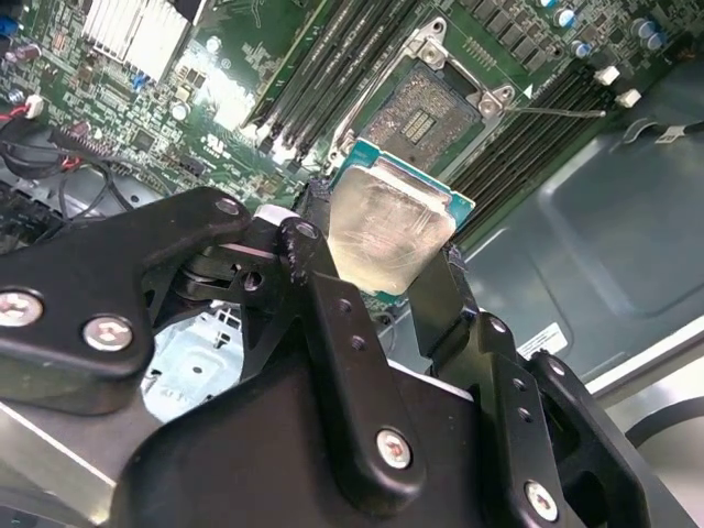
Query: How far away does the point at [240, 213] sit from the point where this was shot (inches)? Digits only.
Result: 4.1
Query: What depth does the camera see the cpu seen at [386, 227] at (inches)? Digits only.
Result: 5.7
Query: Okay, the point at [515, 90] versus the point at [241, 187]: which one's closer to the camera?
Result: point at [515, 90]
Query: Which lies at the greater depth: the point at [469, 48] or the point at [100, 279]?
Result: point at [469, 48]
